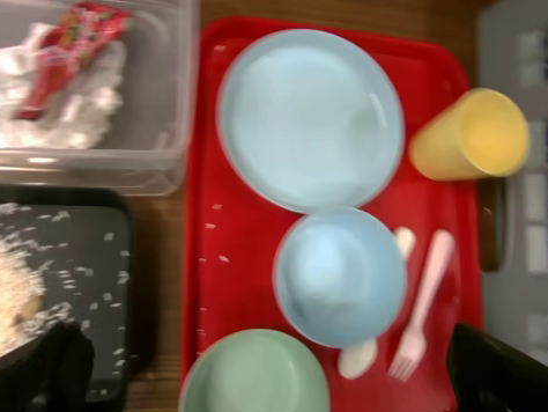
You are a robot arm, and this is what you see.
| fingertips to the red wrapper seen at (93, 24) (meters) | left by 0.153; up by 0.074; forward by 0.286 |
| fingertip approach offset of the pale blue bowl seen at (340, 266) (meters) | 0.233 |
| forward gap from the jaw tips along the tool axis to the white spoon (meters) | 0.187 |
